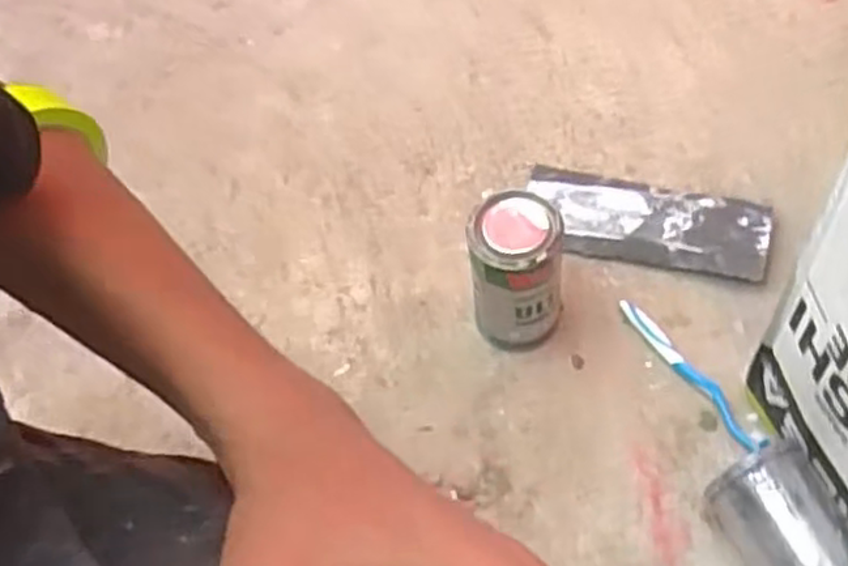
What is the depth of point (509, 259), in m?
0.675
